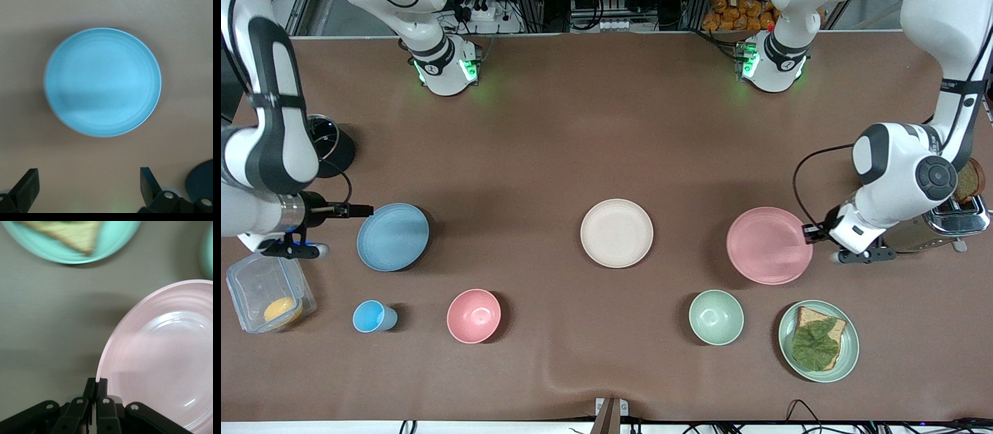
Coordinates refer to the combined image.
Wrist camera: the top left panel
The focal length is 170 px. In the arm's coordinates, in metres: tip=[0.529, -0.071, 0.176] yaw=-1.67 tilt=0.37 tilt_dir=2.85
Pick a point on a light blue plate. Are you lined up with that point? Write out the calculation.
Light blue plate: pixel (103, 99)
Spot straight below the gripper: (101, 94)
Offset right in the image ≈ 0.003 m
Offset up in the image ≈ -0.011 m
Image right, in the arm's axes = (cos(yaw), sin(yaw)) = (cos(-1.67), sin(-1.67)) = (-0.099, -0.995)
Image up, in the arm's axes = (-sin(yaw), cos(yaw)) = (0.995, -0.099)
Move = offset right × image right + offset up × image up = 0.003 × (-0.099, -0.995) + (-0.011) × (0.995, -0.099) = (-0.011, -0.002) m
Target = tip + move = (0.529, -0.071) + (-0.011, -0.002) = (0.518, -0.073) m
Length of the move = √((-0.011)² + (-0.002)²) = 0.011 m
Lined up (within 0.02 m)? 0.011 < 0.02, so yes
